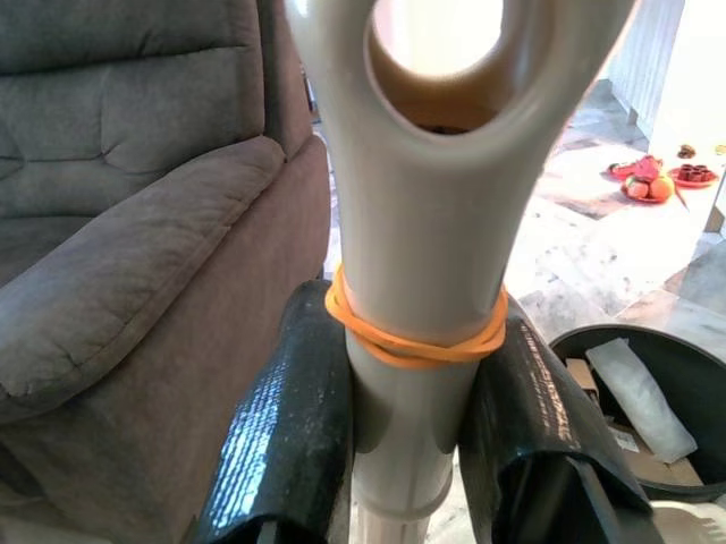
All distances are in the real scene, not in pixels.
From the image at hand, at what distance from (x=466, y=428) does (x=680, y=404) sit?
83.6 cm

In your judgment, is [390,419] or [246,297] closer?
[390,419]

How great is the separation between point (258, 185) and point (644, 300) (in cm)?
99.5

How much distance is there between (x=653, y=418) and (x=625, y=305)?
1.714 feet

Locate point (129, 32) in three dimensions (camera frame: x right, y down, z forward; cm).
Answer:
(-44.7, -45.3, 86.7)

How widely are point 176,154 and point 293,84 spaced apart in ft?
1.02

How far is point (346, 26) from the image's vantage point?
0.05 meters

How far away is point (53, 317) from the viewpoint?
20.63 inches

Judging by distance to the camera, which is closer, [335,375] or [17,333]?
[335,375]

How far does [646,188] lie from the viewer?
60.84 inches

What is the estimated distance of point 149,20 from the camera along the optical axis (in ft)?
2.80

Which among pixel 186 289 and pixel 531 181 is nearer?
pixel 531 181

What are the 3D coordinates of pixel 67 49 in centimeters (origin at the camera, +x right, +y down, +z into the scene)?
(-58.9, -44.0, 90.6)

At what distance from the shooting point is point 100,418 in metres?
0.55

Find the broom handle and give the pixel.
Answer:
[425,261]

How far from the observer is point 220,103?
0.90m

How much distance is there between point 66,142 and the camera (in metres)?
0.97

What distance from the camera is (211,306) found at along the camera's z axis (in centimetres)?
72.9
